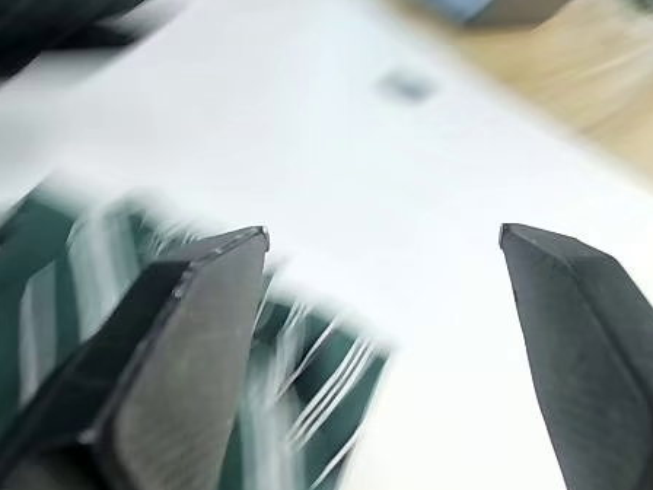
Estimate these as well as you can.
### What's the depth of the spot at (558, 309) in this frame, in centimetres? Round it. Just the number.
7

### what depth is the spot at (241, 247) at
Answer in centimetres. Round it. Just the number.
9

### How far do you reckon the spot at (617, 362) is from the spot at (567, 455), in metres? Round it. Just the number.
0.02

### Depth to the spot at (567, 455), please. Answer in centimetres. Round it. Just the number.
7

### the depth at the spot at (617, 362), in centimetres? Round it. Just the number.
5

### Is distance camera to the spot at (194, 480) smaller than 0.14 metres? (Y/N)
Y.

